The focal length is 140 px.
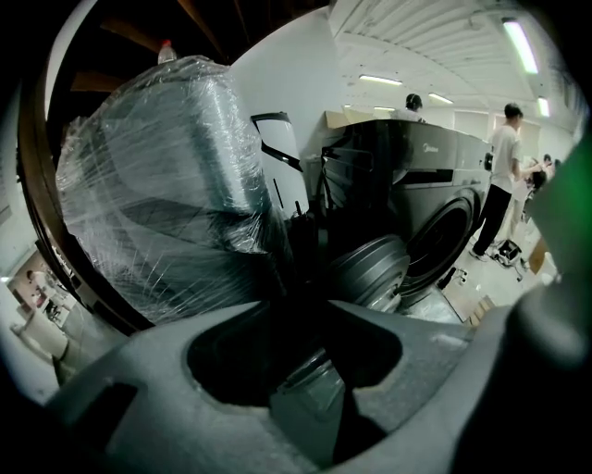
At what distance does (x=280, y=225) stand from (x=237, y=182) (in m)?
0.247

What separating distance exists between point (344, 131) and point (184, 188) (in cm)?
42.4

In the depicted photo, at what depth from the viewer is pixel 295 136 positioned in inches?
49.78

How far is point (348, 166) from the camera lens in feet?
1.283

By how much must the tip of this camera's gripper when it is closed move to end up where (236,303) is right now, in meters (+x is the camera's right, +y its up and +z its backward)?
(-0.173, -0.137, -0.232)

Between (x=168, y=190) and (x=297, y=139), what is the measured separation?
142.9 centimetres

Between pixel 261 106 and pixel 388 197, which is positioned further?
pixel 261 106

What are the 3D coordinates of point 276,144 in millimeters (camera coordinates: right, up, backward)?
(-146, 636, -898)

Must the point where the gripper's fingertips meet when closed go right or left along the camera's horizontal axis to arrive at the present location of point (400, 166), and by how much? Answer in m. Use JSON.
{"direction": "right", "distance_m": 0.193}

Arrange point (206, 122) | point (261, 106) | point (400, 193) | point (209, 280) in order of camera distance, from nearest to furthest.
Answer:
point (206, 122), point (400, 193), point (209, 280), point (261, 106)

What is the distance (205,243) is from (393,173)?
15.91 inches

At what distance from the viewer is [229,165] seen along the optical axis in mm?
252

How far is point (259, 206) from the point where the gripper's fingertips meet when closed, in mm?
277

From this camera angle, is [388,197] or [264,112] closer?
[388,197]

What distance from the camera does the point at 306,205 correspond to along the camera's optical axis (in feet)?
4.023

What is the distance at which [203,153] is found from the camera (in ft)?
0.679

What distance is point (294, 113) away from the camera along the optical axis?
113.8 centimetres

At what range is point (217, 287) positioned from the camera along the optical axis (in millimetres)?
307

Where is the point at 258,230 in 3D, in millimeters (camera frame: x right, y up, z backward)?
(-95, 7, -343)

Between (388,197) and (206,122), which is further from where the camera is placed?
(388,197)

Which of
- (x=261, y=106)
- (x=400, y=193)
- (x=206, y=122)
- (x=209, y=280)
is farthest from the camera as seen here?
(x=261, y=106)

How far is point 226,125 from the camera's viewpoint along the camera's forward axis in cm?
22.4

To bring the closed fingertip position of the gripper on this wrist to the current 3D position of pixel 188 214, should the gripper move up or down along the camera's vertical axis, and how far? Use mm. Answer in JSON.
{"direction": "up", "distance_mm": 91}

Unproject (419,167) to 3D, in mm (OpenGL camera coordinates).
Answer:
(253, 137, -216)

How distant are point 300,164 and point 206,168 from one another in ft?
3.654

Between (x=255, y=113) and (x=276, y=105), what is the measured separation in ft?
0.700

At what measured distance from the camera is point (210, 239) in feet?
0.868
